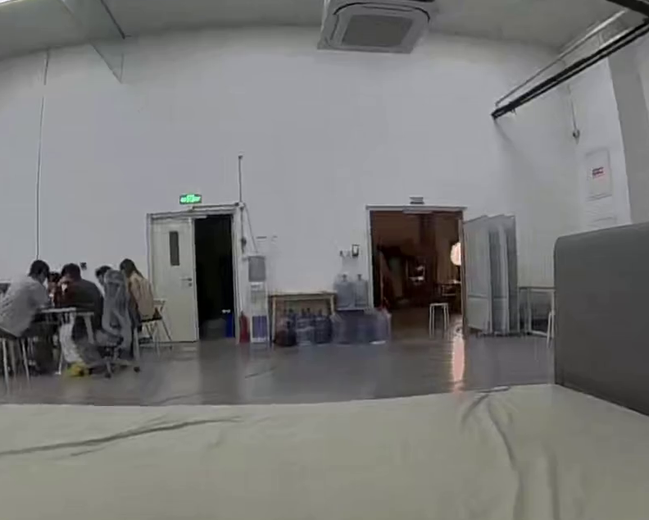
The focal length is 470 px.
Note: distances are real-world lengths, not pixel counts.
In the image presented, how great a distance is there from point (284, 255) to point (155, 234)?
2.096 metres

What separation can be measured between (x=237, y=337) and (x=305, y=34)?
17.315 ft

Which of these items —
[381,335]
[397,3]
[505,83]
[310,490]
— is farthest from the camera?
[505,83]

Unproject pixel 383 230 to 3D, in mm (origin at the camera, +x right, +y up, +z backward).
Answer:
(1037, 530, -8108)

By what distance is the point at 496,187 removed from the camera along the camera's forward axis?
25.391 feet

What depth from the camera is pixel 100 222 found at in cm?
689.8

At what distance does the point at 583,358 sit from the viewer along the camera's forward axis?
51.47 inches

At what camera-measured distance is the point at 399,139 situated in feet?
24.866

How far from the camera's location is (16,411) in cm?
121.5

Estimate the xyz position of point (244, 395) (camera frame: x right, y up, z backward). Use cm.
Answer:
(-64.3, -109.2, -361.5)

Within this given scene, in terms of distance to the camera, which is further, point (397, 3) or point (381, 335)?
point (381, 335)

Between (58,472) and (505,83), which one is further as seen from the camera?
(505,83)

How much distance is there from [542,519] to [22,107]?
8.908m

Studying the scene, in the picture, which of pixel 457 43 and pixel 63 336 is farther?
pixel 457 43

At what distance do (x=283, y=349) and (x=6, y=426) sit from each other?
525.8cm

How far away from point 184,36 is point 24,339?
18.391 feet

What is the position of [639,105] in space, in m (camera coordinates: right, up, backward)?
(5.522, 2.834, -6.803)

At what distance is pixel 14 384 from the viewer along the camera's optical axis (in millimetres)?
3801

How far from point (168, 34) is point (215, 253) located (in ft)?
12.867

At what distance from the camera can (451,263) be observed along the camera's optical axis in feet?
27.184

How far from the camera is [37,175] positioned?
6.786 meters

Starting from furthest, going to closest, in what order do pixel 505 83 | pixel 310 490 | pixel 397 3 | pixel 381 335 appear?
1. pixel 505 83
2. pixel 381 335
3. pixel 397 3
4. pixel 310 490

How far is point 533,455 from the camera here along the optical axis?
853mm
